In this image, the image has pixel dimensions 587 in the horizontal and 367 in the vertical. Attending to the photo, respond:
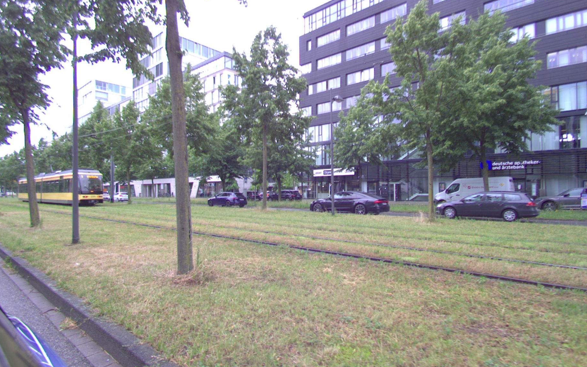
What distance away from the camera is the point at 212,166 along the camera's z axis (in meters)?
43.0

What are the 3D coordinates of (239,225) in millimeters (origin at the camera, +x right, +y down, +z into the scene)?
(-2108, 1599, 12378)

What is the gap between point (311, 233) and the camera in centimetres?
999

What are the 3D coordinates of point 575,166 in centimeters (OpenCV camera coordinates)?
(2551, -152, 2911)

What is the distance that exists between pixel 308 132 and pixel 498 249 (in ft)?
51.7

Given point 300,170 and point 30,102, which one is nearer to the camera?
point 30,102

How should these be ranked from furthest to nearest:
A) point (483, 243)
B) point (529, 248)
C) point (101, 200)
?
point (101, 200)
point (483, 243)
point (529, 248)

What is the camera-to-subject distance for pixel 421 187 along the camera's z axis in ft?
135

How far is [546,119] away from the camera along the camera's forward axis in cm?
2222

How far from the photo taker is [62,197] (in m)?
29.8

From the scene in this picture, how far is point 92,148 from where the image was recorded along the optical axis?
37272 millimetres

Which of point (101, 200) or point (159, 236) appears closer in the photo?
point (159, 236)

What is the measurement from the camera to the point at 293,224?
1290 centimetres

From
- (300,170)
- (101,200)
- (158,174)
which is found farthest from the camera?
(158,174)

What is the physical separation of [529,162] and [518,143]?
39.2ft

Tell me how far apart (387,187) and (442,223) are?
2871 centimetres

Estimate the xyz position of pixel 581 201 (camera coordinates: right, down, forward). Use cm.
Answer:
(1817, 111, 2034)

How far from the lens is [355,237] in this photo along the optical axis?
9053 millimetres

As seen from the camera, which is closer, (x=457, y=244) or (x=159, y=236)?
(x=457, y=244)

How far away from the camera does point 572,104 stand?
96.8ft

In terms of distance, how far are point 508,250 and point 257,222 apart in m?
8.98

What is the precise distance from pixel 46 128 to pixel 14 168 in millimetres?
79149

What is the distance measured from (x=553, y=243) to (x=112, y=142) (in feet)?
115
